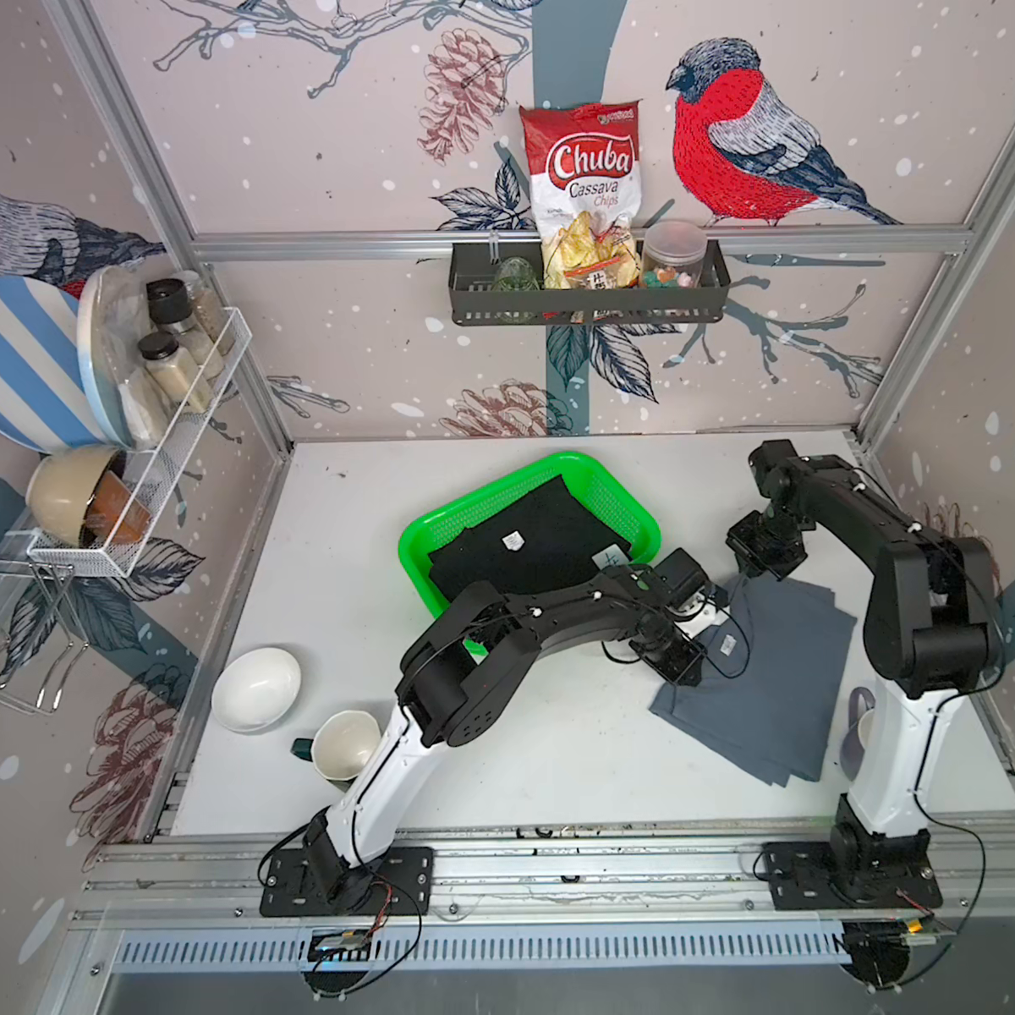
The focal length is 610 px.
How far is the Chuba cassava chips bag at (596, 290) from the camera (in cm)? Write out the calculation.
Physical size ≈ 14.2 cm
Edges: (548, 290), (644, 289)
Size in pixels = √((644 - 548)² + (290 - 289)²) = 96 px
Depth = focal length × physical size / size in pixels = 610 × 14.2 / 96 = 90.2 cm
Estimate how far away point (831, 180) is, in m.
0.913
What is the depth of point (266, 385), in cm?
117.0
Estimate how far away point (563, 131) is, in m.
0.785
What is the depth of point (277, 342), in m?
1.101
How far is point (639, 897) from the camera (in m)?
0.736
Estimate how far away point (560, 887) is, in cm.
75.1
